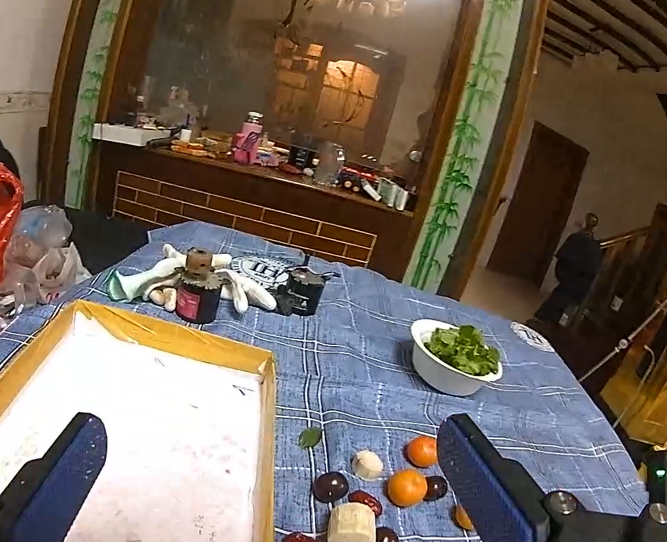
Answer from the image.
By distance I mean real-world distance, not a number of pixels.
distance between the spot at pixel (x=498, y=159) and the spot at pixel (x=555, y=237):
4.24 m.
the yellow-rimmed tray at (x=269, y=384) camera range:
0.38 m.
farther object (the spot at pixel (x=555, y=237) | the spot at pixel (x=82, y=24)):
The spot at pixel (x=555, y=237).
